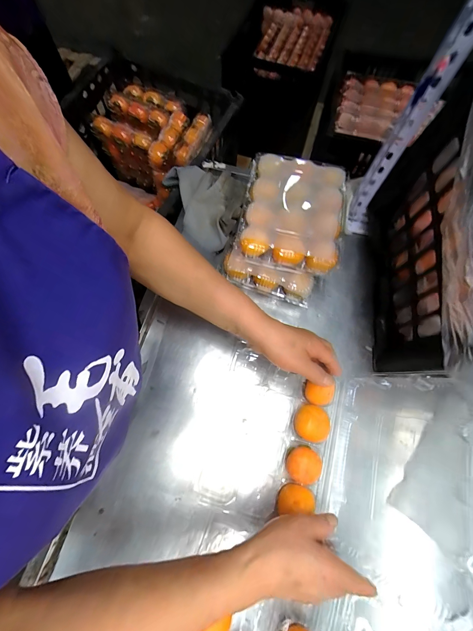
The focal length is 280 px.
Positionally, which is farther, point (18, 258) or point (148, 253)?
point (148, 253)

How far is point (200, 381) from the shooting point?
1.489 feet

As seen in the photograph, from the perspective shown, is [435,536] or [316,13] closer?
[435,536]

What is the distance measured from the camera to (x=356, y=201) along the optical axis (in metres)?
0.505

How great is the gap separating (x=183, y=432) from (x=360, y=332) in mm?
338

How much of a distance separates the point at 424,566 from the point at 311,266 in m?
0.438

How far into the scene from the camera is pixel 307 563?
0.922 feet

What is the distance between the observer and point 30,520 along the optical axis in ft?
0.609

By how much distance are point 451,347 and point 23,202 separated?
1.242 ft

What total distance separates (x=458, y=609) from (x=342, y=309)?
42.4 cm

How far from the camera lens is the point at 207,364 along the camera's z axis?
46.1 cm

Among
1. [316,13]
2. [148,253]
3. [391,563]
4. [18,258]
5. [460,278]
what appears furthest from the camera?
[316,13]

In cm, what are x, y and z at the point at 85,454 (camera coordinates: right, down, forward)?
(-11.8, 10.8, 22.0)

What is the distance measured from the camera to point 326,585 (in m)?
0.280

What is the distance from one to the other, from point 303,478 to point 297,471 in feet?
0.051

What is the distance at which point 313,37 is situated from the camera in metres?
1.153

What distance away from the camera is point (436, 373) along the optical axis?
313 mm

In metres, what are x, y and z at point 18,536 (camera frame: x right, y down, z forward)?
(-0.141, 0.143, 0.182)

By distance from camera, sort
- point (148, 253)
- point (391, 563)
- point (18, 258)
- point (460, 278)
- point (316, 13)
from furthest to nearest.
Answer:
point (316, 13) > point (391, 563) > point (148, 253) > point (460, 278) > point (18, 258)

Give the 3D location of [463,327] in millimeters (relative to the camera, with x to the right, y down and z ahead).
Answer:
(216, 12, 268)

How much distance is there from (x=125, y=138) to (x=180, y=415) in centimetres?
61.6

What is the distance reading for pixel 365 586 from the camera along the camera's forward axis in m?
0.305
